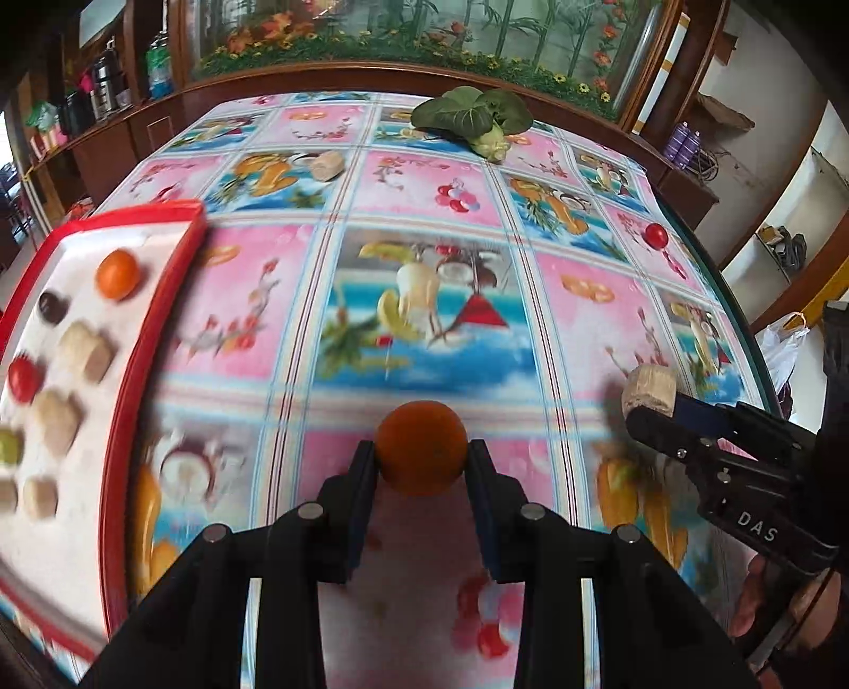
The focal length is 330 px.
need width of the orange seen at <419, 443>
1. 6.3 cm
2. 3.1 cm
2
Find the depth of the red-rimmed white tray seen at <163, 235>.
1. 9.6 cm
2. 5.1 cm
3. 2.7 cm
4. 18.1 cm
4
